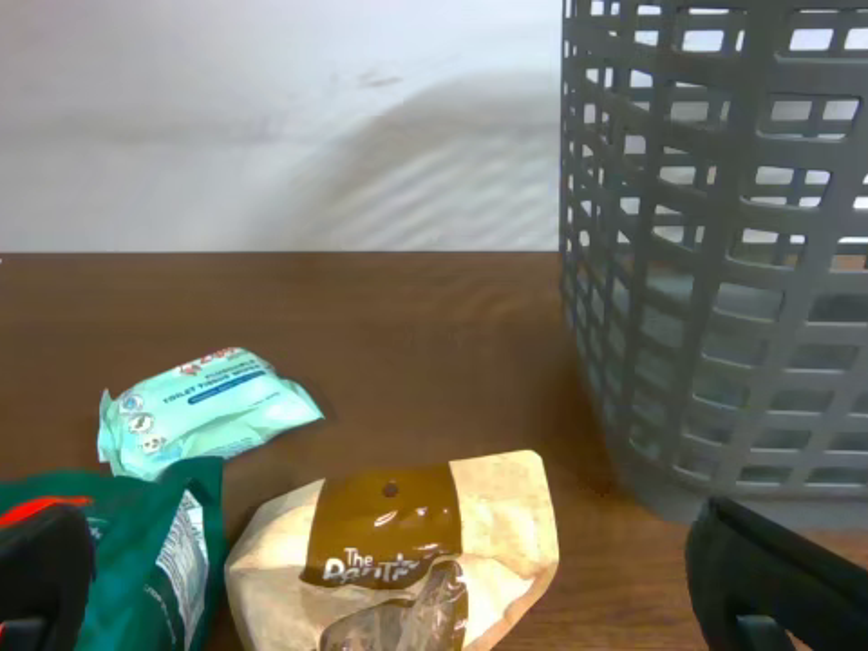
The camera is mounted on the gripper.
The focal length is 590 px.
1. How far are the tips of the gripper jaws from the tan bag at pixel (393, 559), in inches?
6.4 inches
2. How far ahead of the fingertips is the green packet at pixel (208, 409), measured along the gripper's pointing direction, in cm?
21.6 centimeters
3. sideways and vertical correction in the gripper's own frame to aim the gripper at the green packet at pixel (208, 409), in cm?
11.5 centimeters to the left, then 12.2 centimeters down
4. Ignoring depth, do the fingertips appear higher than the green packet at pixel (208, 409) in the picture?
no
